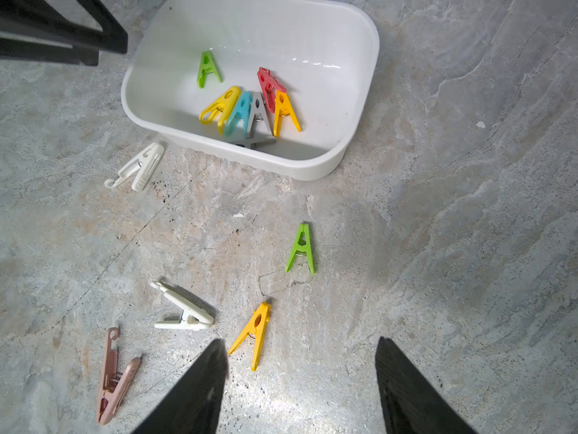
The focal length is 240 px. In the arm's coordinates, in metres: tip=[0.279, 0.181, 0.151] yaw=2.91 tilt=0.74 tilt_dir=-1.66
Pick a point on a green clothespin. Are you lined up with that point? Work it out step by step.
Green clothespin: at (303, 246)
Where the gripper would land if it went straight down: (316, 314)
Offset right in the picture: about -0.012 m
Offset up in the picture: about 0.060 m
Picture right, in the arm's axes = (cos(yaw), sin(yaw)) = (cos(2.91), sin(2.91)) = (-0.973, 0.230)
Picture up, in the arm's axes = (-sin(yaw), cos(yaw)) = (-0.230, -0.973)
Move = offset right * picture right + offset up * picture up = -0.012 * (-0.973, 0.230) + 0.060 * (-0.230, -0.973) = (-0.002, -0.061) m
Target = tip + move = (0.279, 0.181) + (-0.002, -0.061) = (0.277, 0.120) m
Distance to move = sqrt((-0.002)^2 + (-0.061)^2) = 0.061 m
Lined up (within 0.02 m)? 0.061 >= 0.02, so no
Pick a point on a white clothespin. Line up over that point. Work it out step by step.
White clothespin: at (144, 163)
Where the gripper would land if it went straight down: (316, 314)
Offset right in the picture: about -0.210 m
Offset up in the picture: about 0.157 m
Picture right, in the arm's axes = (cos(yaw), sin(yaw)) = (cos(2.91), sin(2.91)) = (-0.973, 0.230)
Picture up, in the arm's axes = (-sin(yaw), cos(yaw)) = (-0.230, -0.973)
Move = offset right * picture right + offset up * picture up = -0.210 * (-0.973, 0.230) + 0.157 * (-0.230, -0.973) = (0.168, -0.201) m
Target = tip + move = (0.279, 0.181) + (0.168, -0.201) = (0.447, -0.020) m
Distance to move = sqrt(0.168^2 + (-0.201)^2) = 0.262 m
Lined up already (within 0.02 m)? 0.262 >= 0.02, so no
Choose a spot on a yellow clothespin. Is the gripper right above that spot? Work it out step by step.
Yellow clothespin: at (255, 329)
Where the gripper would land if it went straight down: (316, 314)
Offset right in the picture: about -0.058 m
Offset up in the picture: about -0.013 m
Picture right, in the arm's axes = (cos(yaw), sin(yaw)) = (cos(2.91), sin(2.91)) = (-0.973, 0.230)
Picture up, in the arm's axes = (-sin(yaw), cos(yaw)) = (-0.230, -0.973)
Move = offset right * picture right + offset up * picture up = -0.058 * (-0.973, 0.230) + (-0.013) * (-0.230, -0.973) = (0.059, -0.001) m
Target = tip + move = (0.279, 0.181) + (0.059, -0.001) = (0.338, 0.180) m
Distance to move = sqrt(0.059^2 + (-0.001)^2) = 0.059 m
Lined up (within 0.02 m)? 0.059 >= 0.02, so no
